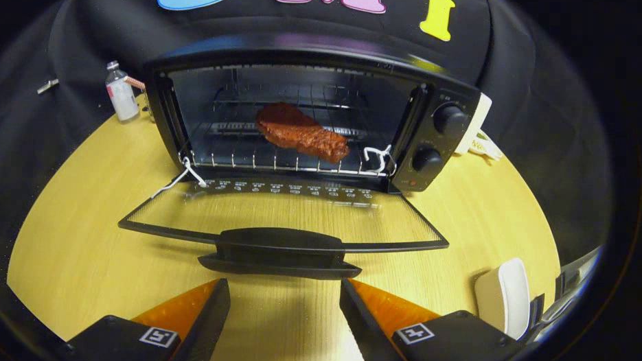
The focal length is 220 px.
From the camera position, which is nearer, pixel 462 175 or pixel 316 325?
pixel 316 325

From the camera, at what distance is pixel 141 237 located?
197 millimetres

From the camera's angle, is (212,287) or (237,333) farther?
(237,333)

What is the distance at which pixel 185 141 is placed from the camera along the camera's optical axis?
219 millimetres

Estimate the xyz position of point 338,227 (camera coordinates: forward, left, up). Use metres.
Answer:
(0.258, -0.022, -0.062)

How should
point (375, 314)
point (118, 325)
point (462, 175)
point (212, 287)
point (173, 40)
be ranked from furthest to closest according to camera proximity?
point (173, 40), point (462, 175), point (212, 287), point (375, 314), point (118, 325)

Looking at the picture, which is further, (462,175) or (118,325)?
(462,175)

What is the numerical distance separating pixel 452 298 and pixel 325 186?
0.785 feet

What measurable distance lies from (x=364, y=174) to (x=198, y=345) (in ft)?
0.849

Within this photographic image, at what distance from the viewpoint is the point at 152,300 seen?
0.146 m

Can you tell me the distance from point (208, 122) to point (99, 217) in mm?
231

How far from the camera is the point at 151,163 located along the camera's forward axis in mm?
296

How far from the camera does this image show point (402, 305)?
0.325ft

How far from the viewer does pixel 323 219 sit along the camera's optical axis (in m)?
0.263

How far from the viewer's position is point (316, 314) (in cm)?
17.5

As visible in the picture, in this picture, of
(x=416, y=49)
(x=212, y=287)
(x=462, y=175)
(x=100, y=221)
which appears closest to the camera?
(x=212, y=287)

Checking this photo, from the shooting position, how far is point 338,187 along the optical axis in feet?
1.008

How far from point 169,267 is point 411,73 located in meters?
0.327

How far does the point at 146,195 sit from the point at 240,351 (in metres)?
0.263

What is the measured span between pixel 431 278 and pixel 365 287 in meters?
0.147

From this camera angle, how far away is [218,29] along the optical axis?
48.4 cm

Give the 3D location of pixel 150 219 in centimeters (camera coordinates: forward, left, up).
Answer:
(21.8, 21.2, -5.5)

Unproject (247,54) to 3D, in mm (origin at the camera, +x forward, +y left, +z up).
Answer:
(152, 55, 122)
